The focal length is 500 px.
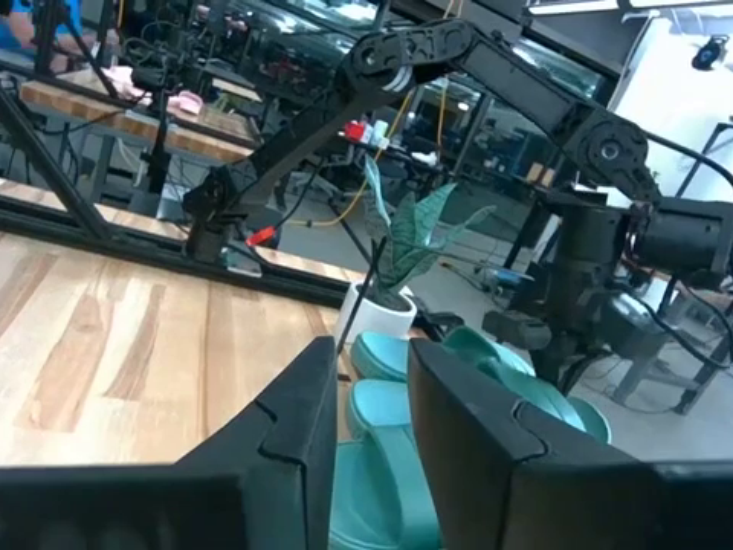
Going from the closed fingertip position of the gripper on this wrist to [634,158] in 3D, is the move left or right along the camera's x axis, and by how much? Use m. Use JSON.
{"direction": "right", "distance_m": 0.226}

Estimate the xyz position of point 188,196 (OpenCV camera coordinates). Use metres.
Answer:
(-0.245, -0.108, 0.669)

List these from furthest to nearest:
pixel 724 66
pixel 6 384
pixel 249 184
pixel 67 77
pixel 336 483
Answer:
pixel 724 66
pixel 67 77
pixel 249 184
pixel 6 384
pixel 336 483

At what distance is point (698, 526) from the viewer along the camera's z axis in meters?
0.039

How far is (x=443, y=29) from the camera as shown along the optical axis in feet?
1.659

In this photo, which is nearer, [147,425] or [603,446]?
[603,446]

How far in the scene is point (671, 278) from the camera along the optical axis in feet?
1.495

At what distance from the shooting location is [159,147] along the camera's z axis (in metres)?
1.479

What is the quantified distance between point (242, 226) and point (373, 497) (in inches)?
18.72

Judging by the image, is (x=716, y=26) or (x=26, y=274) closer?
(x=26, y=274)

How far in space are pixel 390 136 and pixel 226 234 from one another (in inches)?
155.30

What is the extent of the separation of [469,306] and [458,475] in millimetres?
3713

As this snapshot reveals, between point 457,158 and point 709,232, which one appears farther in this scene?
point 457,158

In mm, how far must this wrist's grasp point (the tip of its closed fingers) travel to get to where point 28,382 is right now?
405

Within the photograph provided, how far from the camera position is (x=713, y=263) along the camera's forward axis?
429mm

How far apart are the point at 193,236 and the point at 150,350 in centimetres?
22.4

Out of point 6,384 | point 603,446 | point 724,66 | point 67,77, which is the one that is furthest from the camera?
point 724,66

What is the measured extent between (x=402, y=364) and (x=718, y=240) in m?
0.291

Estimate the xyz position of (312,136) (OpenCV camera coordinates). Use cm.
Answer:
(-6.6, -16.6, 59.4)

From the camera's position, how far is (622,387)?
3.163 meters

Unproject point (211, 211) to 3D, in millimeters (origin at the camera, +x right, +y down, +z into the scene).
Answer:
(-208, -85, 653)

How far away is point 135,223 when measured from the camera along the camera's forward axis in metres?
0.736

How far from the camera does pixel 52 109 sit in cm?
141.7

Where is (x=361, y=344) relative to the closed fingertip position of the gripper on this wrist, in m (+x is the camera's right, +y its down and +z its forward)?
(-0.010, 0.052, 0.396)

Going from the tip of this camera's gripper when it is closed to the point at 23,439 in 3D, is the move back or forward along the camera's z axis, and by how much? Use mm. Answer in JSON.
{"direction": "forward", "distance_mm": 233}

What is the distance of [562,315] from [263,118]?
5.546 feet

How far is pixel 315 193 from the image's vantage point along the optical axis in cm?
501.4
